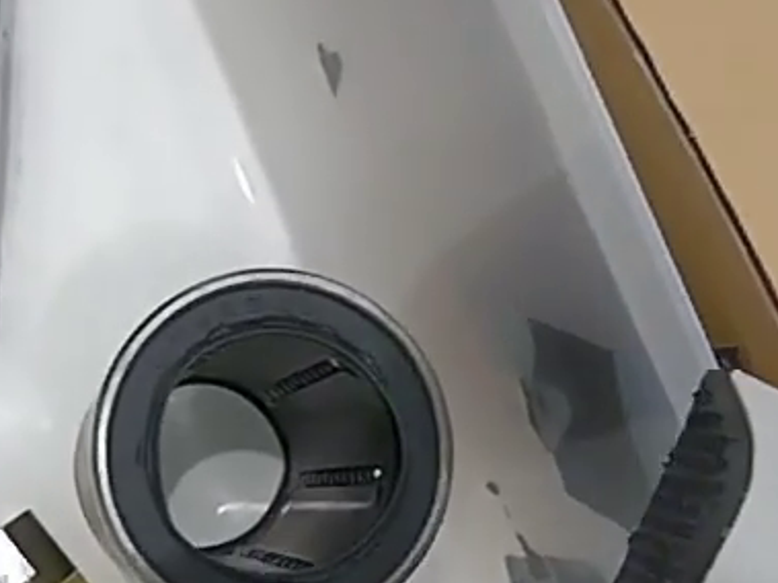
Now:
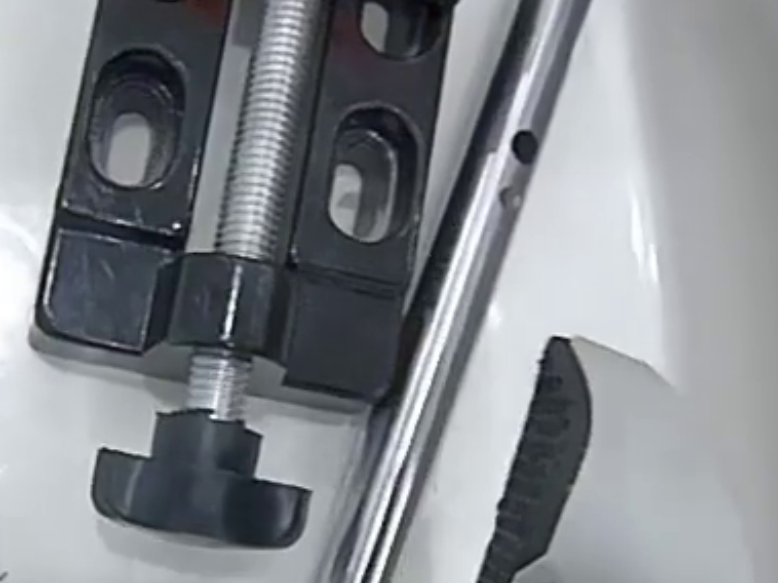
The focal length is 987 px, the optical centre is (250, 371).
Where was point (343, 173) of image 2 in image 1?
out of view
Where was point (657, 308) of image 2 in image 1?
out of view
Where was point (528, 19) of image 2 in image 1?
out of view
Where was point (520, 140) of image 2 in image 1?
out of view
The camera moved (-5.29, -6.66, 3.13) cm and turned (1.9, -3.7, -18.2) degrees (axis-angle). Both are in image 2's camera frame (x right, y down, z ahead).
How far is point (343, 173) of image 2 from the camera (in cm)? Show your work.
In image 1: out of view, so can't triangulate
Estimated depth ~ 17.1 cm
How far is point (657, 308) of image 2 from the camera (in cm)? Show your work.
In image 1: out of view, so can't triangulate
Estimated depth ~ 18.2 cm
